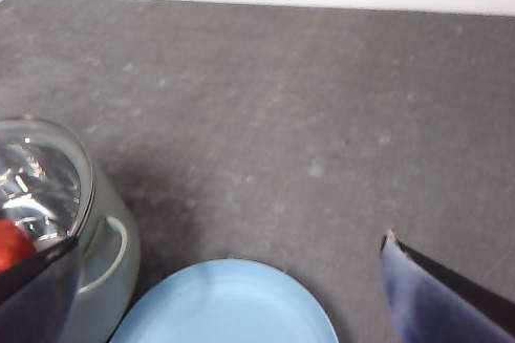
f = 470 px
**Question:** Turning the picture 90 degrees anticlockwise into portrait, which half would hold the lid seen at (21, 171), the bottom or top?
**Answer:** bottom

**Question:** If this photo were printed on thin paper and viewed from the front, which side would the lid be on, right or left?
**Answer:** left

